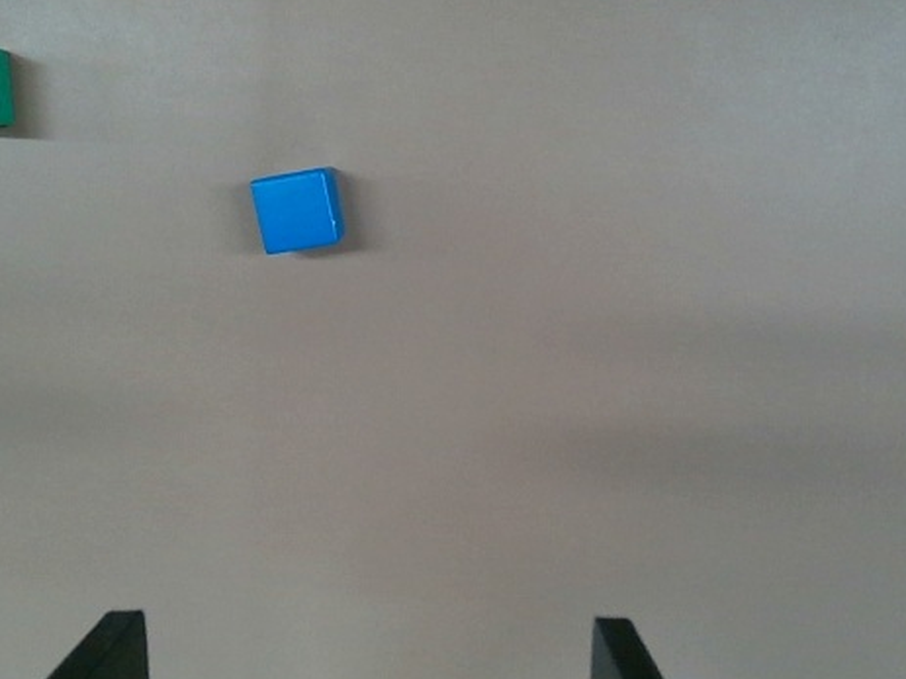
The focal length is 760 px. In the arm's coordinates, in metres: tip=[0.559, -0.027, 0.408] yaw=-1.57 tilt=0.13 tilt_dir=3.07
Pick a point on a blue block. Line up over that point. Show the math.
Blue block: at (298, 202)
Where the gripper would land: (412, 301)
Error right in the picture: about -0.072 m
Error up in the picture: about 0.075 m
Picture right, in the arm's axes = (cos(yaw), sin(yaw)) = (cos(-1.57), sin(-1.57)) = (0.001, -1.000)
Picture up, in the arm's axes = (-sin(yaw), cos(yaw)) = (1.000, 0.001)
Move = error right * picture right + error up * picture up = -0.072 * (0.001, -1.000) + 0.075 * (1.000, 0.001) = (0.075, 0.072) m
Target = tip + move = (0.559, -0.027) + (0.075, 0.072) = (0.634, 0.045) m
Distance to move = sqrt(0.075^2 + 0.072^2) = 0.104 m
Lined up to begin with (within 0.02 m)? 0.104 >= 0.02, so no
